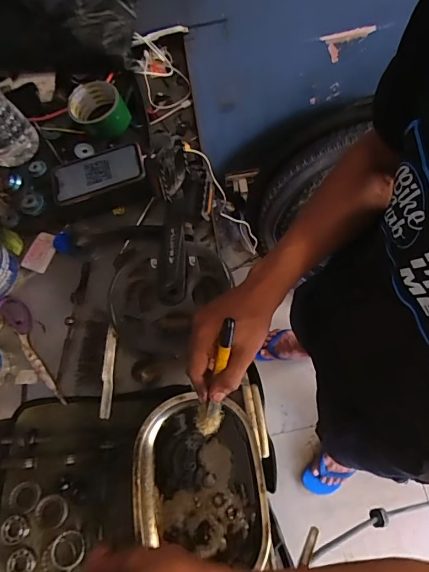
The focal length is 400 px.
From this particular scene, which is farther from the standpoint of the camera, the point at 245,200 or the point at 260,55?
the point at 245,200

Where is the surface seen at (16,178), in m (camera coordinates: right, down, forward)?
(-0.325, -0.182, 0.680)

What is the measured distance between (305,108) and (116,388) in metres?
0.894

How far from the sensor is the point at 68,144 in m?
0.701

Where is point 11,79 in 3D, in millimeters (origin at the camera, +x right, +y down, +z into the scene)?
(-359, -370, 714)

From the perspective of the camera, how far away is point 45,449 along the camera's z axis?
1.861ft

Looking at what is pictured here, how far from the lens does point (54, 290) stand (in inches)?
26.20

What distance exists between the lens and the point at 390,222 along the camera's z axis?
0.291 m

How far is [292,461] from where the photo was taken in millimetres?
1310

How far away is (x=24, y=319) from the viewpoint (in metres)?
0.657

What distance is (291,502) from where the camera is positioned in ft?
4.186

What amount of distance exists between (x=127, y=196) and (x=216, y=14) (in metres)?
0.458

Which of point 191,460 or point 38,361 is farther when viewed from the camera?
point 38,361

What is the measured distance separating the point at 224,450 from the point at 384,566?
226 mm

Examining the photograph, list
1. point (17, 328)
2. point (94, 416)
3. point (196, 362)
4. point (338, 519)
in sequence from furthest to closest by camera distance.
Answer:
point (338, 519) → point (17, 328) → point (94, 416) → point (196, 362)

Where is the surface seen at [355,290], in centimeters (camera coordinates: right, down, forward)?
(22.0, 0.5, 60.6)

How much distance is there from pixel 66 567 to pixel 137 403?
7.65 inches

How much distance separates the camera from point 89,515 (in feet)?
1.764

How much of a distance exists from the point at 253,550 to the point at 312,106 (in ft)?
3.317

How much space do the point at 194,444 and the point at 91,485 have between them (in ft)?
0.453

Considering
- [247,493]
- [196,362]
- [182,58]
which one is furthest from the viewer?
[182,58]

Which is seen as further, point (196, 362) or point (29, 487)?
point (29, 487)

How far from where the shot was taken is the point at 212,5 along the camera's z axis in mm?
770
